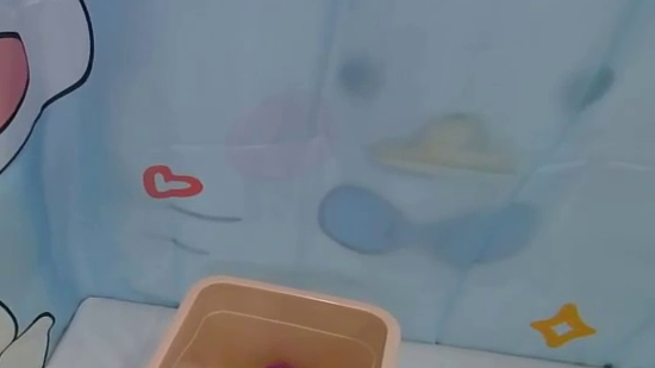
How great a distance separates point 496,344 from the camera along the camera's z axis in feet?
2.739

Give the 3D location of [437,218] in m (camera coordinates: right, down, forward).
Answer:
(0.113, 0.044, 0.693)

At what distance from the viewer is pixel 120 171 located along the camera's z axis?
664 mm

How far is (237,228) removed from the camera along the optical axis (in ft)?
2.377

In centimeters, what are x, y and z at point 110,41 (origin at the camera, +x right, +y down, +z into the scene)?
(-20.7, -15.8, 56.7)

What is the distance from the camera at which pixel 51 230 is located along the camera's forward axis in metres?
0.701

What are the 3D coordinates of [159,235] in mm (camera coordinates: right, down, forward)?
(-209, 69, 735)

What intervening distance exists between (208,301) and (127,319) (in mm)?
248

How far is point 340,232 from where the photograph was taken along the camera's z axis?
722mm

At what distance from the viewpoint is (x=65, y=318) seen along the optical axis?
2.527 ft

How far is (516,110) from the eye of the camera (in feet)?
1.975

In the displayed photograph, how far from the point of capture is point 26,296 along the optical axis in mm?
638

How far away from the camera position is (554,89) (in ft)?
1.926

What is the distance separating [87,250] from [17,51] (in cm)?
33.2
